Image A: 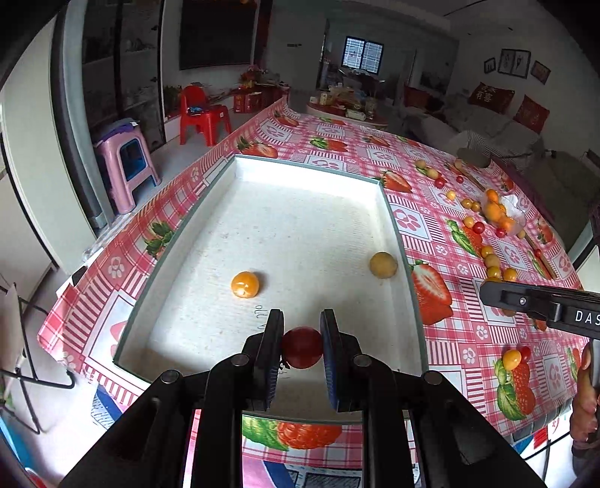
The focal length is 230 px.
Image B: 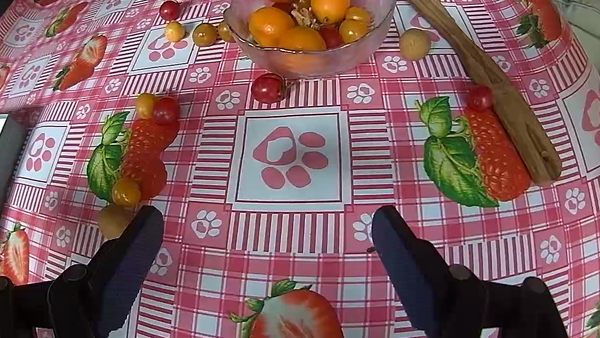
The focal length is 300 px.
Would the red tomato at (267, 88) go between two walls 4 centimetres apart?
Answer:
Yes.
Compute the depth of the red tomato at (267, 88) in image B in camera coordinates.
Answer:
20.3 centimetres.
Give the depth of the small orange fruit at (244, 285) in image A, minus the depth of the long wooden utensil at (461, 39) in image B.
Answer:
-2.7 centimetres.
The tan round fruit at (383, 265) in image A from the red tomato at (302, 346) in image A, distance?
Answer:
13.2 centimetres.
